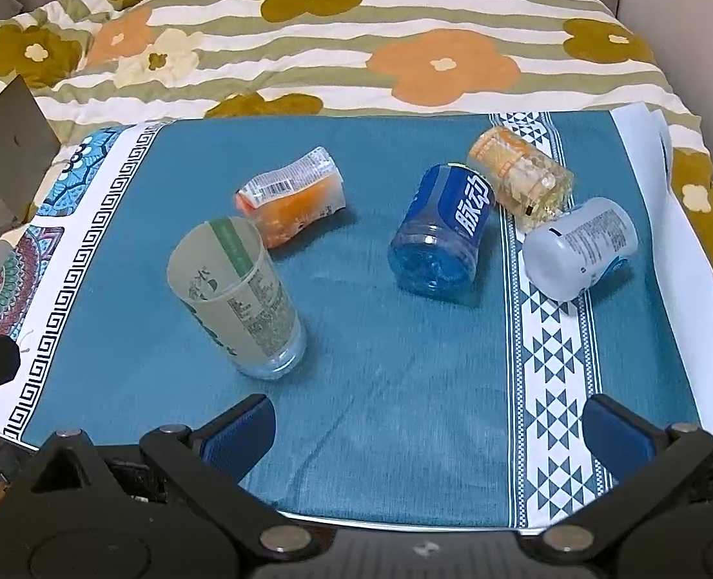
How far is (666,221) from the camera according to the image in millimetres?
325

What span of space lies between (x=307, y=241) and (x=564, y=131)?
29.8 cm

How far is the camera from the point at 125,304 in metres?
0.40

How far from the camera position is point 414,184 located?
1.439ft

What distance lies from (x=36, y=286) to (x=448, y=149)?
0.46 meters

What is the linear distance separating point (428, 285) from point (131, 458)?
29.3cm

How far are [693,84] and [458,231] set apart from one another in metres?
1.00

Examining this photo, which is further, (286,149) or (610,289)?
(286,149)

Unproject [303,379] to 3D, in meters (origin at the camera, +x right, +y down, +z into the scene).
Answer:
(-0.039, 0.065, 0.348)

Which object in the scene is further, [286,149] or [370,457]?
[286,149]

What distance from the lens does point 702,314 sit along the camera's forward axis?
272mm

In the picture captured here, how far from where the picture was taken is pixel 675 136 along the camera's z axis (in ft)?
2.03

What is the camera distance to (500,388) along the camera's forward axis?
0.33 metres

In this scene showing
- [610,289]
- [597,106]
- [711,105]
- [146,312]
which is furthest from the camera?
[711,105]

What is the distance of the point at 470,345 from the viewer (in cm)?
34.6

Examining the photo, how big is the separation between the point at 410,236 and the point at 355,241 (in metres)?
0.09

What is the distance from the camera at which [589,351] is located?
32.9cm

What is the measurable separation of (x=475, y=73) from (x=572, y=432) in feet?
2.45

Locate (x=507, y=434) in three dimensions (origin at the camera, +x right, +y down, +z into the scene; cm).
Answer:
(10.1, 10.0, 30.6)

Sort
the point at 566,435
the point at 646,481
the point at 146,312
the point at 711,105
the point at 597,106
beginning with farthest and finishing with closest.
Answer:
the point at 711,105 > the point at 597,106 > the point at 146,312 > the point at 566,435 > the point at 646,481

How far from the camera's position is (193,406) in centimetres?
34.4

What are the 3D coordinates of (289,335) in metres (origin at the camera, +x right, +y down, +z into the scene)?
(-0.046, 0.031, 0.331)

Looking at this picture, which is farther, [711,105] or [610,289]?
[711,105]
